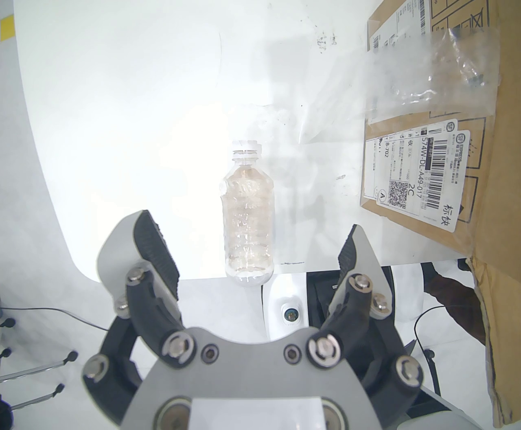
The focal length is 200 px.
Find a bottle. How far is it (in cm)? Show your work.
Location: (246, 188)
Edge pixels: (245, 140), (250, 285)
Size in the image = sqrt((250 - 245)^2 + (285 - 140)^2) = 145 px
Physical size: about 18.1 cm
Distance from the camera = focal length * physical size / size in the image = 200 * 18.1 / 145 = 25.0 cm
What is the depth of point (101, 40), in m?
0.218
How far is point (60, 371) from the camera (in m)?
1.146
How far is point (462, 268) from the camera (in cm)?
97.0
